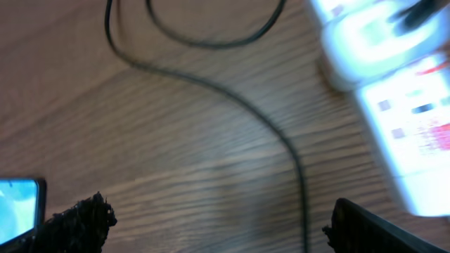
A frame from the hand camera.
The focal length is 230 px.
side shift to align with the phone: 0.222 m left.
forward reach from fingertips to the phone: 0.124 m.
